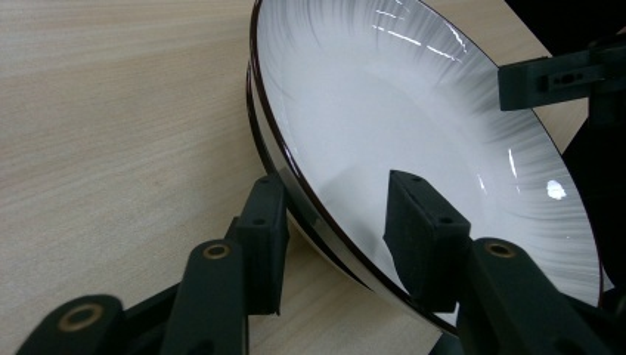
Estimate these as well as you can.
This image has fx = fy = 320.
### What is the distance between the camera and pixel (459, 296)?
About 7.1 cm

### What distance separates the top plate located at (414, 111) from the camera?
About 19.5 cm

### Do you think pixel (415, 281) or pixel (43, 182) is closer to the camera?
Pixel (415, 281)

### Would you say pixel (464, 83) or pixel (266, 230) is farther from the camera?
Pixel (464, 83)

### Find the depth of pixel (352, 258).
About 8.4 cm

### Given 40 cm, is pixel (375, 173) nearer the camera than that?
Yes

### How far is it from pixel (459, 296) over to pixel (464, 83)?
About 17.2 cm

